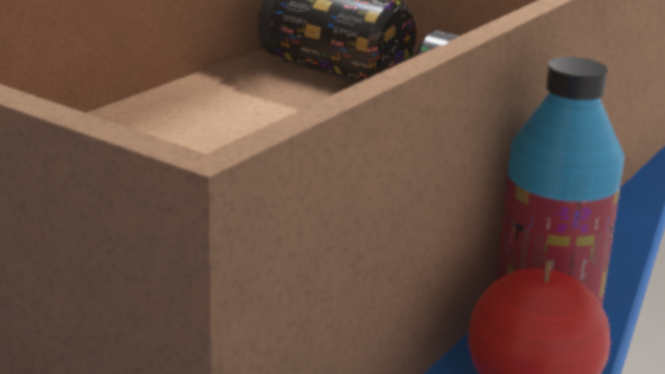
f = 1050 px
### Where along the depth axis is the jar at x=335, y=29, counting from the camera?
Around 88.4 cm.

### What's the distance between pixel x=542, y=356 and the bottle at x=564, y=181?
The distance is about 9.0 cm.

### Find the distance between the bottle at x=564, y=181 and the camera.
51.6 cm.

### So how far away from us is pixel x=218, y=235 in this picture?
The camera is 36.3 cm from pixel x=218, y=235.

